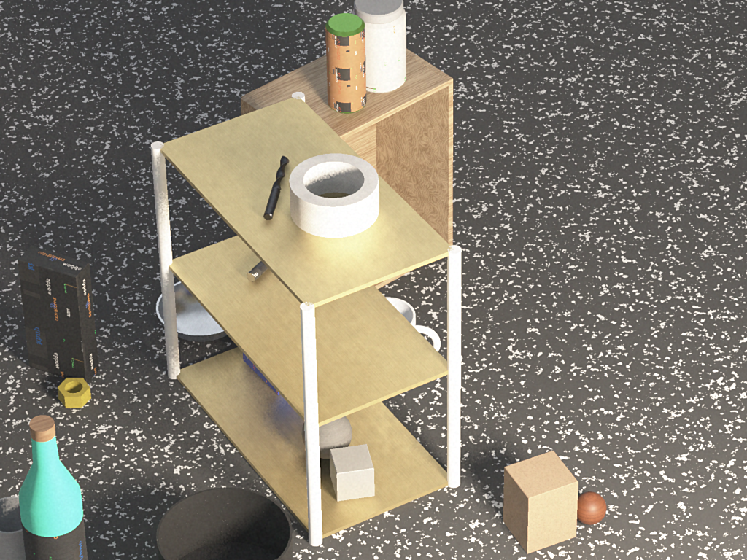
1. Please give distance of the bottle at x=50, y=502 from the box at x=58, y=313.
About 0.47 metres.
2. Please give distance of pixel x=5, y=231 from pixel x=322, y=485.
About 0.73 metres.
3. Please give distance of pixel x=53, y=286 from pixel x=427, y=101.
About 0.60 metres.
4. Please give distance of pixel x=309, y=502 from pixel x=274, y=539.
About 0.07 metres.
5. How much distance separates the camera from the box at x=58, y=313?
About 4.08 metres.
